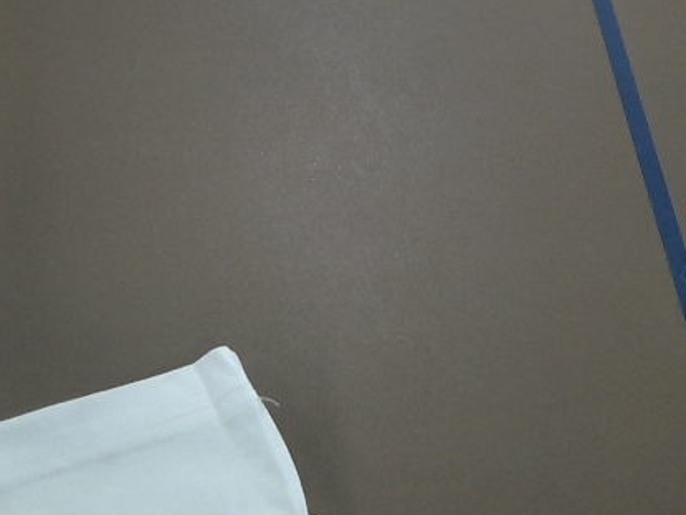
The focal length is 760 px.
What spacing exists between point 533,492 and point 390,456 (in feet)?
0.177

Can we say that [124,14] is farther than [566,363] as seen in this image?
Yes

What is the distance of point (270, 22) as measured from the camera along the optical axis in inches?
13.69

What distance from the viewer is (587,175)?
0.340 m

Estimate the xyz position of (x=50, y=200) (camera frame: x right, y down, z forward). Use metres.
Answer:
(-0.114, -0.022, 0.297)

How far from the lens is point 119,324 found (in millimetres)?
282

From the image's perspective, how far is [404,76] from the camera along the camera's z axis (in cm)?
34.7

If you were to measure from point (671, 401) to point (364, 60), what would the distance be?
194 millimetres

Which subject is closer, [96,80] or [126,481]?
[126,481]

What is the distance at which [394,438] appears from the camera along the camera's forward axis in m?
0.281

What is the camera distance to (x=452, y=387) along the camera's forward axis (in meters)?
0.292

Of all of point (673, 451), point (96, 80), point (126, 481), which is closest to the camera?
point (126, 481)

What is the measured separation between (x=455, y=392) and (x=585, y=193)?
0.111m

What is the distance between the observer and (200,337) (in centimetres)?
28.4

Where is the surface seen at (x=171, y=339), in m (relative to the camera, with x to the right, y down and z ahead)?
(-0.064, 0.030, 0.282)

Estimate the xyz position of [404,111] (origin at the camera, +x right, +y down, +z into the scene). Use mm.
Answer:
(27, -65, 339)

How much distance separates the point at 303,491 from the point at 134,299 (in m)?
0.094

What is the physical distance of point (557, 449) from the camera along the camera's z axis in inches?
11.38

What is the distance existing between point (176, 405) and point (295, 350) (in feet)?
0.158

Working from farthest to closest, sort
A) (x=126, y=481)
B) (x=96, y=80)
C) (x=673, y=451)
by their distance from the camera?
(x=96, y=80), (x=673, y=451), (x=126, y=481)

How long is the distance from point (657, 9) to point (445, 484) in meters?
0.264

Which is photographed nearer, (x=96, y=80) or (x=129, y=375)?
(x=129, y=375)

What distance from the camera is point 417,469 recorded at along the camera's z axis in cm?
27.7
